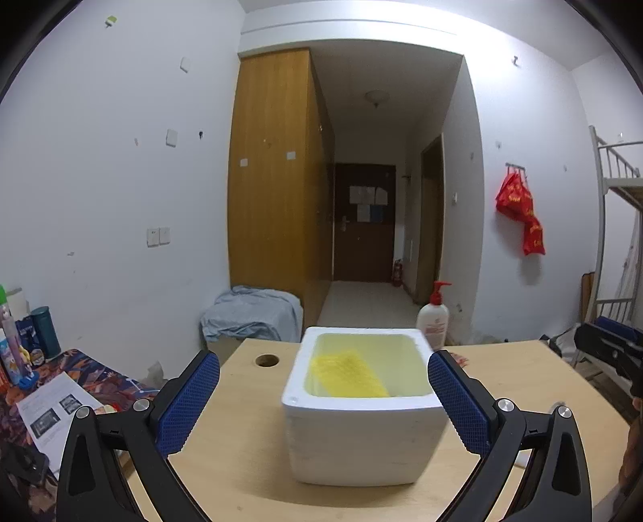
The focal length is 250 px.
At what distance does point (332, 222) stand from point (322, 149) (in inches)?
66.52

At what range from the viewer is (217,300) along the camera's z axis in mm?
1644

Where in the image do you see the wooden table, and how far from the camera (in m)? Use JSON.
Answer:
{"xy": [241, 462], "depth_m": 0.277}

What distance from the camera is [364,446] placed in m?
0.217

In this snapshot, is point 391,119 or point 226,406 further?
point 391,119

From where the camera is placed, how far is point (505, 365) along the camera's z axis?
0.487m

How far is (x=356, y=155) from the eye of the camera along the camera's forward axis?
3.872 m

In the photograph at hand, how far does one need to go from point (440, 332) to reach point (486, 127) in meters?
1.711

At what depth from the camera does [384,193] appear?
3.966m

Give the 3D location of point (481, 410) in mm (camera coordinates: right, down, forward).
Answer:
(53, 44, 63)

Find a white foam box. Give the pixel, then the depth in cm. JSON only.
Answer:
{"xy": [362, 438], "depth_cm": 21.4}

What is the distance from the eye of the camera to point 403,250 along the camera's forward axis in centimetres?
407.3

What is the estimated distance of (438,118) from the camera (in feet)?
6.663

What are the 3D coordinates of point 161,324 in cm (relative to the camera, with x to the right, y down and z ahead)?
(-83.7, 23.1, 107.5)

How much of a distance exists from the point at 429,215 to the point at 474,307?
1.602 m

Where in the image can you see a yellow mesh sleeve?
(346, 376)

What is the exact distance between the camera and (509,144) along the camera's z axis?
1.257 meters

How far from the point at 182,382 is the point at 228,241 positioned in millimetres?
1881

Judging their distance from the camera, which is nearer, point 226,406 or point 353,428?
point 353,428
